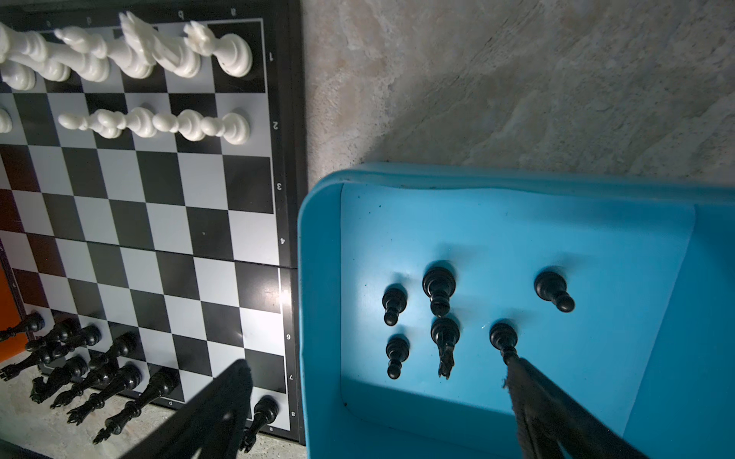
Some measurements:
Which is farther from the gripper's fingertips, the blue tray at <636, 240> or the black pawn at <549, 284>?
[A] the black pawn [B] the blue tray
=> B
Please state whether the black pawn at <549, 284> is down or up from the white pawn at <231, 126> in the image frame.
[A] down [B] up
=> A
left or right: gripper position relative to the white pawn at <231, 126> in the image?
[A] left [B] right
=> B
